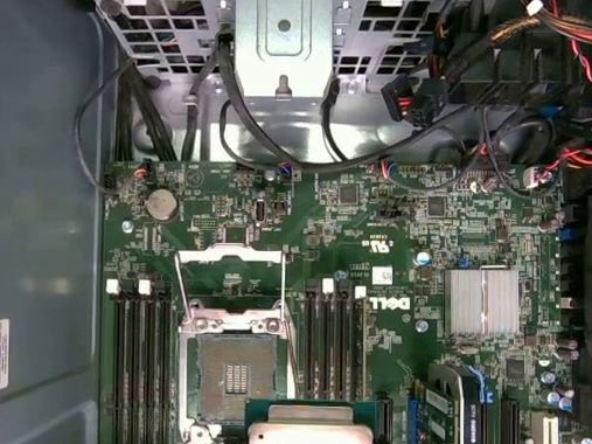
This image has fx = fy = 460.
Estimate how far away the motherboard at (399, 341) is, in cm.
29.6
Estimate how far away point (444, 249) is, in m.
0.30
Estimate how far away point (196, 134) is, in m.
0.32
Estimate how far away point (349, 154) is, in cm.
31.9
